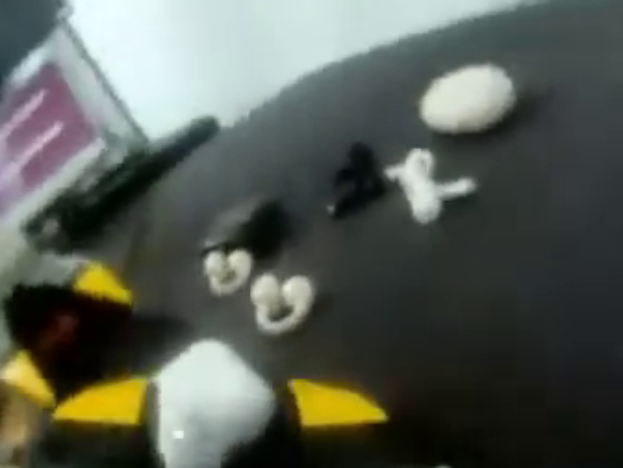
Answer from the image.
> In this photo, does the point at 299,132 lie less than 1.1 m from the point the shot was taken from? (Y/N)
Y
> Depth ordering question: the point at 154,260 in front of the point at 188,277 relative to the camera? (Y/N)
N
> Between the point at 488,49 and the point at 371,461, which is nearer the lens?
I'd say the point at 371,461.
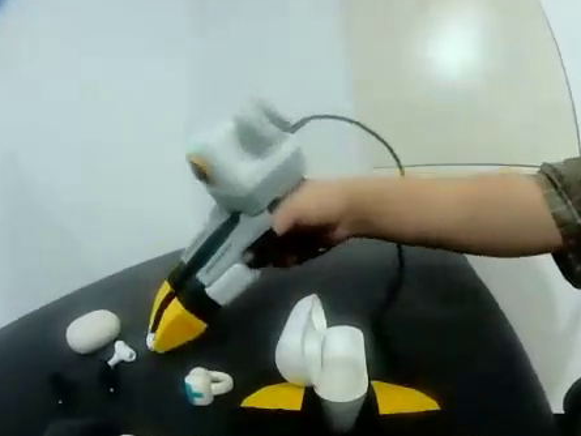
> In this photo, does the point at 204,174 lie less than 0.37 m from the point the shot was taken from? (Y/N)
Y
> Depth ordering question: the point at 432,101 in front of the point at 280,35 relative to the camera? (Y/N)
Y
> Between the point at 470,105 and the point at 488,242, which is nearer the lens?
I'd say the point at 488,242.
